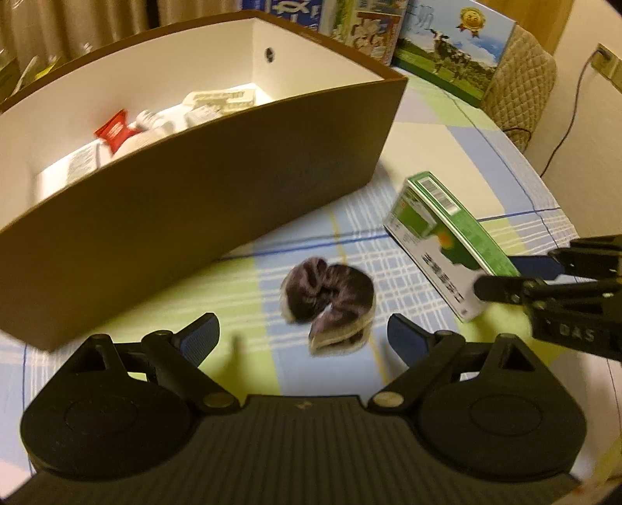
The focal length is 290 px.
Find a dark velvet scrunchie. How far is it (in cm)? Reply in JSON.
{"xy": [335, 297], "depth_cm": 18.0}
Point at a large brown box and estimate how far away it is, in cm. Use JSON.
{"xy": [119, 234], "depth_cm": 13.2}
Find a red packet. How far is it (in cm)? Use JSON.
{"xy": [115, 132], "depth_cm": 25.4}
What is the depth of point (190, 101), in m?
0.289
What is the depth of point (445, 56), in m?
0.404
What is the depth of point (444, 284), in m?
0.212
